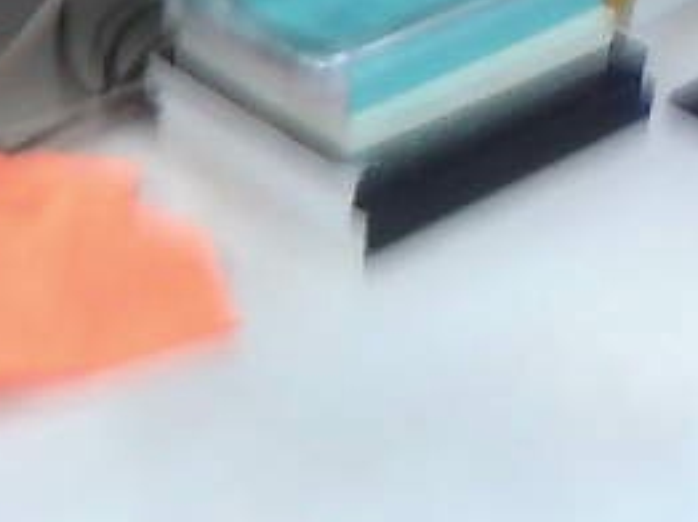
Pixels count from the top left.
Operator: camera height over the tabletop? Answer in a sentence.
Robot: It's 0.429 m up.
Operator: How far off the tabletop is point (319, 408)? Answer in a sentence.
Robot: It's 0.000 m up.
